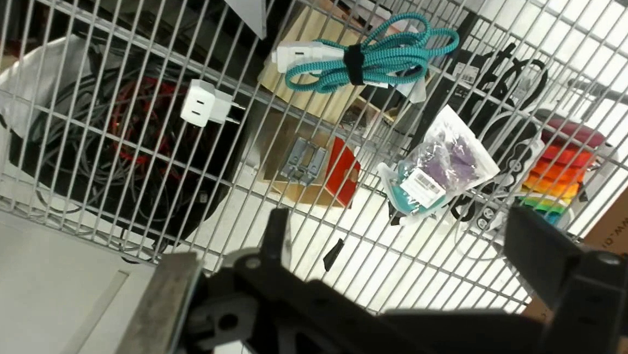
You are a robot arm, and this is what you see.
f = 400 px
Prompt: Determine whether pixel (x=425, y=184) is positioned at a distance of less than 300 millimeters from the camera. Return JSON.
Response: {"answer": false}

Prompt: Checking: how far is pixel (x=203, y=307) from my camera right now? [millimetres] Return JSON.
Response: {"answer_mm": 99}

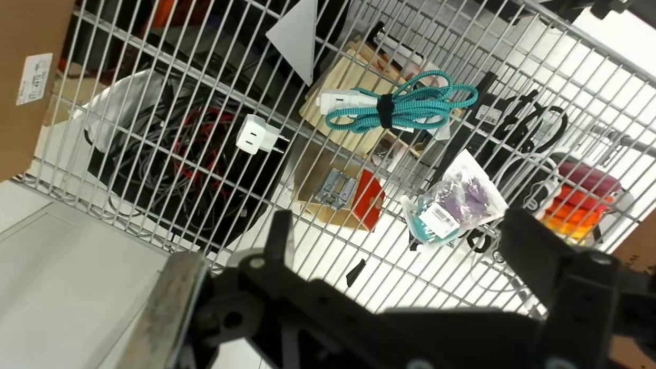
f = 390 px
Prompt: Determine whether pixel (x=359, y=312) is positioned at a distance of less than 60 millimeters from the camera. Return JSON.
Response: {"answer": false}

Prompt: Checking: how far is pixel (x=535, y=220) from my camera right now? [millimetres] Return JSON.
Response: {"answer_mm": 142}

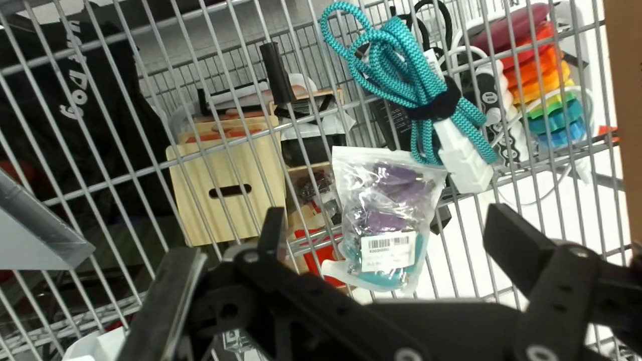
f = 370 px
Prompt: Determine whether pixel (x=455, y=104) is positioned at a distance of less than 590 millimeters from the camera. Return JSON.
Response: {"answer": true}

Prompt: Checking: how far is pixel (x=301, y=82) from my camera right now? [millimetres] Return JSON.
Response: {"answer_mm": 731}

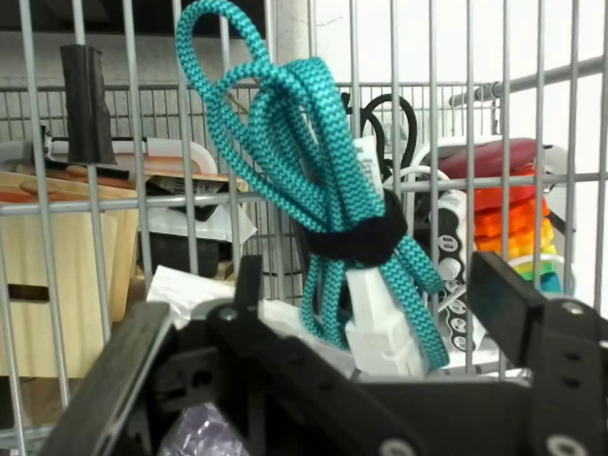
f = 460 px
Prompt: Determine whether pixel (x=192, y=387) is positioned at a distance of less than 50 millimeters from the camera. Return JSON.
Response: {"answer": false}

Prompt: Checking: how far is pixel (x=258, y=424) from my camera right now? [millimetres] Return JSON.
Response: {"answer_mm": 99}

